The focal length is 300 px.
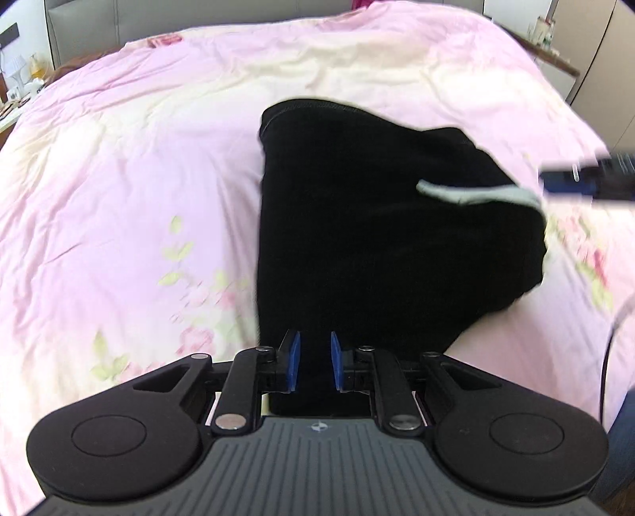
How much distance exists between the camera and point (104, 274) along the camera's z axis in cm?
26.1

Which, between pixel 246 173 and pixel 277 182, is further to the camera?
pixel 246 173

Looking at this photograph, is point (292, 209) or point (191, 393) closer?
point (191, 393)

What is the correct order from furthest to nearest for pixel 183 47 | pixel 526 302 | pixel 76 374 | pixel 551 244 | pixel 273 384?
pixel 183 47 > pixel 551 244 > pixel 526 302 > pixel 76 374 > pixel 273 384

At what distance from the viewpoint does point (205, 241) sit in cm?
29.2

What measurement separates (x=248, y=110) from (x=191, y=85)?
0.558 feet

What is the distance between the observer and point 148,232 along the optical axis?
292 mm

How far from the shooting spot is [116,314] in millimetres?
242

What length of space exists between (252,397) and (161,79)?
25.73 inches

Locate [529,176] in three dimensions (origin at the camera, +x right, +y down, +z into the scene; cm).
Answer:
(36.8, -15.5, 40.1)

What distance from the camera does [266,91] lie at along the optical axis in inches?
17.16

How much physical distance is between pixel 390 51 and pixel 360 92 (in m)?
0.183

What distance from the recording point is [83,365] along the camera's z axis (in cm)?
20.9

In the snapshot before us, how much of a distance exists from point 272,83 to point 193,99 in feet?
0.462

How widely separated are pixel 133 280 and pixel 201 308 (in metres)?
0.085

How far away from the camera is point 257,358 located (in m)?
0.099

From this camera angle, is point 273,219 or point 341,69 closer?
point 273,219

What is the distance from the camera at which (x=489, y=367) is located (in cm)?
24.2

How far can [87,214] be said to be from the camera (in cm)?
29.7

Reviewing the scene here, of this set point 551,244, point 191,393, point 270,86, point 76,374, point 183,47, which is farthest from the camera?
point 183,47

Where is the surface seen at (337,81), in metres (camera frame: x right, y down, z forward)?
(0.039, -0.328, 0.461)

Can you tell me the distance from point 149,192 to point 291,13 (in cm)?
90.7

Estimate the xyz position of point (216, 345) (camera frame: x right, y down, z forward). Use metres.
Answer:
(-0.085, 0.068, 0.240)
